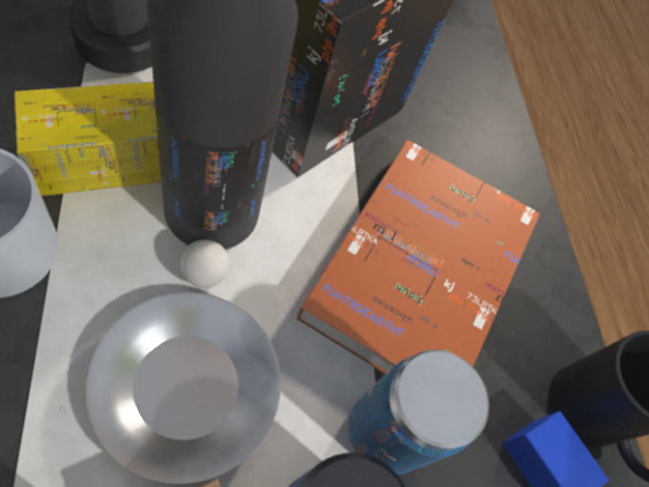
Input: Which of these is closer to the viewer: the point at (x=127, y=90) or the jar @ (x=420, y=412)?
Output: the jar @ (x=420, y=412)
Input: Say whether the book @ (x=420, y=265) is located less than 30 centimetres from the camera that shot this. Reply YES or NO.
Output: NO
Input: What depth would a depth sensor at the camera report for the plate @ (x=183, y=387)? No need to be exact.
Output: approx. 47 centimetres
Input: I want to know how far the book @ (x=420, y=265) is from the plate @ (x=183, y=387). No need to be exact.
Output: approx. 23 centimetres
